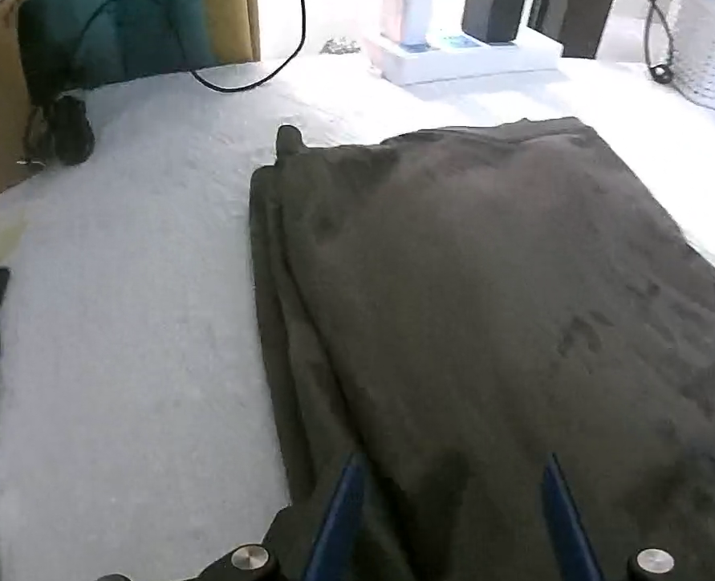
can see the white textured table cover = 1.
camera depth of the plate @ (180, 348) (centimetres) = Not in frame.
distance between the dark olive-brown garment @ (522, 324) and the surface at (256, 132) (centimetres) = 22.5
